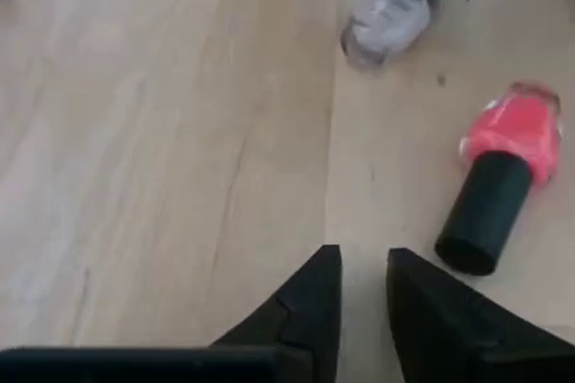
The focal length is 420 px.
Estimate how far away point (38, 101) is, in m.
0.134
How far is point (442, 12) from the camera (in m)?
0.164
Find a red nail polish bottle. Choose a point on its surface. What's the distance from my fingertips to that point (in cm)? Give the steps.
Where the fingertips would meet: pixel (362, 261), depth ~ 10.9 cm
Red nail polish bottle: pixel (507, 148), depth ~ 11.5 cm
Ahead = object depth - fingertip depth = 11.5 - 10.9 = 0.6 cm
Right of the fingertips ~ 4.0 cm
Down from the fingertips ~ -3.0 cm
Distance = sqrt(ahead**2 + right**2 + down**2) = sqrt(0.6**2 + 4.0**2 + (-3.0)**2) = 5.0 cm
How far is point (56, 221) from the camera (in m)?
0.112
